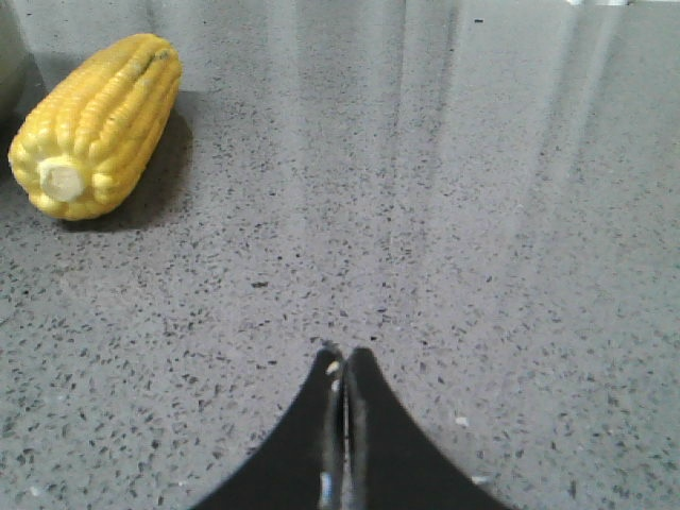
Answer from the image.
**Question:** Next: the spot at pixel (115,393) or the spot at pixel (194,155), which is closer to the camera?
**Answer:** The spot at pixel (115,393)

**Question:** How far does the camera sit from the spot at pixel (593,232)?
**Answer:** 0.233 metres

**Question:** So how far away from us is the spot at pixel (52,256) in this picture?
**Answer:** 0.208 metres

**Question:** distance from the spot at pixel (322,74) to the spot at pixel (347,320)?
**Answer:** 0.253 metres

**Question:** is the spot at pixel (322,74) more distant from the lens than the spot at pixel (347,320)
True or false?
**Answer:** True

